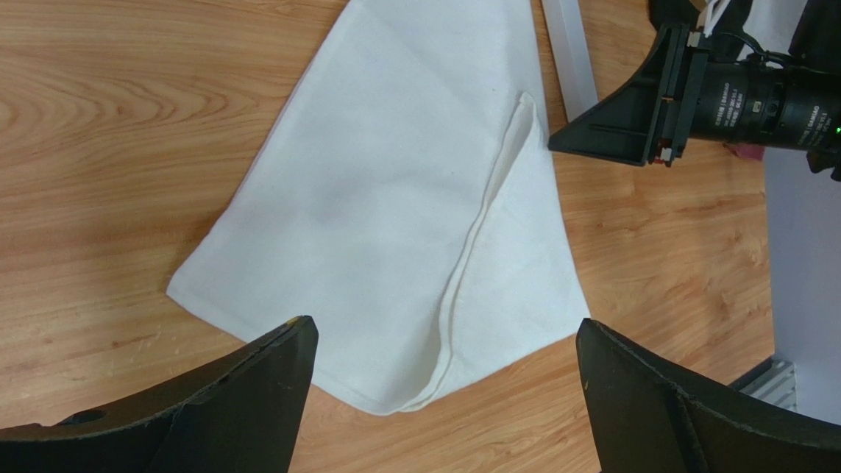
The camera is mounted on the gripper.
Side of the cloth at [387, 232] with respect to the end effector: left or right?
left
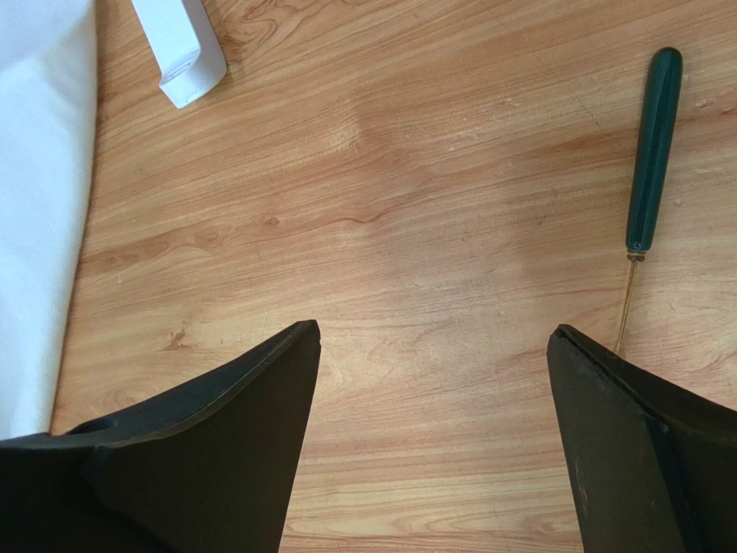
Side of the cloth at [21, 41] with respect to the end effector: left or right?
left
